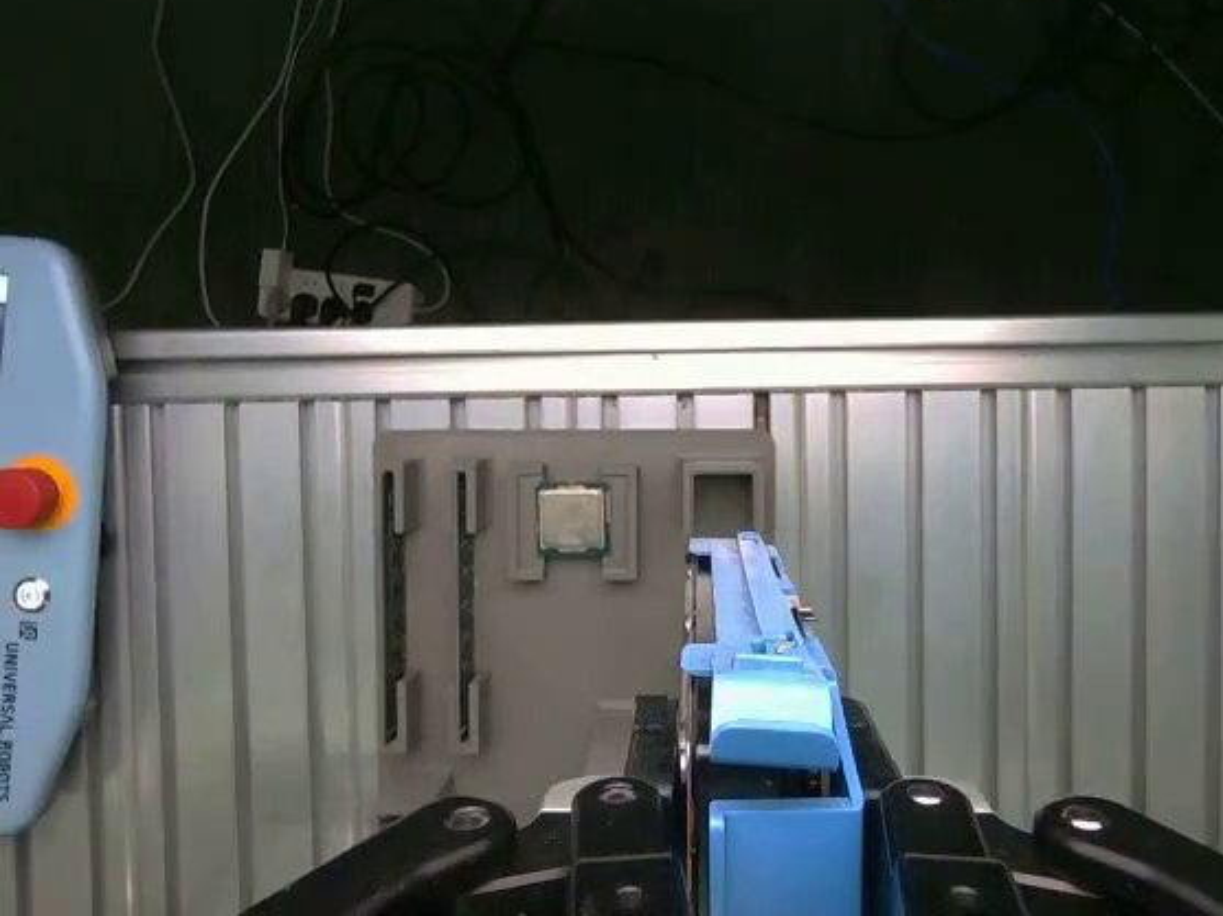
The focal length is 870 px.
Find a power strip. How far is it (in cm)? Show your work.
Pixel: (295, 295)
Edges: (260, 287), (413, 287)
Size in the image = 413 - 260 = 153 px
Physical size ≈ 22.2 cm
Depth = focal length · physical size / size in the image = 870 · 22.2 / 153 = 126.2 cm
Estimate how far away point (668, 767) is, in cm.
12.3
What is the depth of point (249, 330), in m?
0.451
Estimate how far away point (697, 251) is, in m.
1.269
